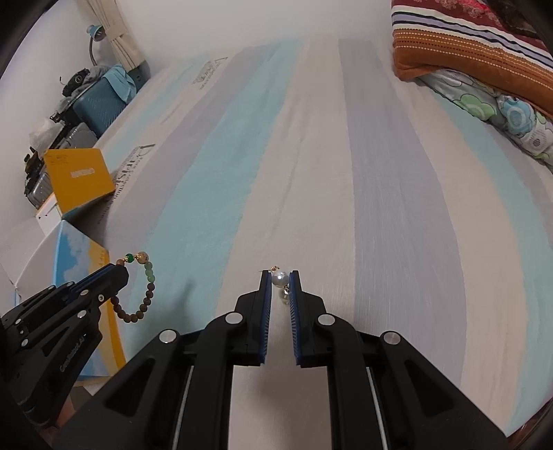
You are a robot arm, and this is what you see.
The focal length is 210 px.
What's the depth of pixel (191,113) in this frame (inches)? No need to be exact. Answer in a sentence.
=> The z-distance from the camera to pixel (191,113) is 20 inches.
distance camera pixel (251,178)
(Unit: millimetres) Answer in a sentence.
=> From the viewpoint of this photo, pixel (251,178) is 330 millimetres away.
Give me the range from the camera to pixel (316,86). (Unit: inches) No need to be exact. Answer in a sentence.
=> Seen from the camera, pixel (316,86) lies at a depth of 19 inches.
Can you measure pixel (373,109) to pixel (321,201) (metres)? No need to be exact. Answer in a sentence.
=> Pixel (373,109) and pixel (321,201) sit about 0.30 metres from each other.
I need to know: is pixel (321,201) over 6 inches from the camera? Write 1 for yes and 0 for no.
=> 1
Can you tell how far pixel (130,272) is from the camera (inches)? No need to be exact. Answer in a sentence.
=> From the lens, pixel (130,272) is about 11 inches away.
